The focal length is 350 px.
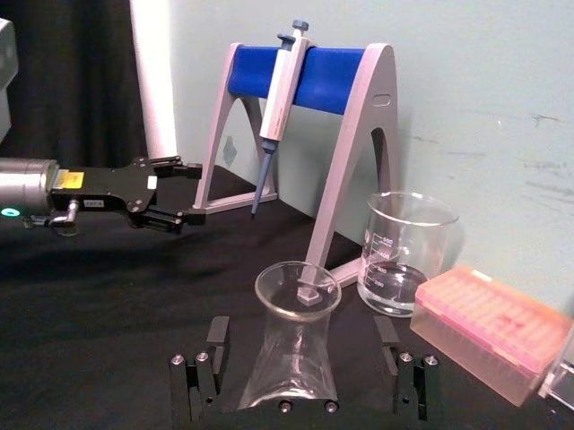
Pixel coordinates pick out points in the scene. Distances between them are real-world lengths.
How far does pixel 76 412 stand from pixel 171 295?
0.151m

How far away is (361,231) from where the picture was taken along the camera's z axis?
537 mm

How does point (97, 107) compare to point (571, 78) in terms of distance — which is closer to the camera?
point (571, 78)

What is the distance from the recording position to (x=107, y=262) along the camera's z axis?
456 mm

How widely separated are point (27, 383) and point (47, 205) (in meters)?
0.159

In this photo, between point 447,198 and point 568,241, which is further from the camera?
point 447,198

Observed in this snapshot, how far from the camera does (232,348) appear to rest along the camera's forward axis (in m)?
0.339

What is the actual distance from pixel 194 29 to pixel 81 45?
294mm

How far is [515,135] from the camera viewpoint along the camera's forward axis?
13.43 inches

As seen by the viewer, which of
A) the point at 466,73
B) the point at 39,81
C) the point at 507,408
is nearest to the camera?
the point at 507,408

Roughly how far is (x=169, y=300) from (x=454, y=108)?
1.250 ft

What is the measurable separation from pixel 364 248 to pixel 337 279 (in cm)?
5.7

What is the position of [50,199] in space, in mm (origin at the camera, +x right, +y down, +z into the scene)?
(-228, -16, 342)

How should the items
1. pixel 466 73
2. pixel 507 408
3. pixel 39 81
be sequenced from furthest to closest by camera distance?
pixel 39 81 → pixel 466 73 → pixel 507 408

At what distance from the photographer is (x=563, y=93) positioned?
0.996 feet

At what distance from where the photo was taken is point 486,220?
15.00 inches

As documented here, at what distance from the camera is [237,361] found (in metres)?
0.324

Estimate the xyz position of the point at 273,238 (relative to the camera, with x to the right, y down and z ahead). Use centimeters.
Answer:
(-1.7, 3.6, 54.5)

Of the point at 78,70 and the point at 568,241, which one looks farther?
the point at 78,70

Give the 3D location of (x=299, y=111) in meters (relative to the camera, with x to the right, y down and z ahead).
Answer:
(0.024, -0.176, 0.600)

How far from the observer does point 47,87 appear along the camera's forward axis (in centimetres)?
86.6

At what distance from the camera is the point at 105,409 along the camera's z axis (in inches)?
10.79

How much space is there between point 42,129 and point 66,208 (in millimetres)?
698
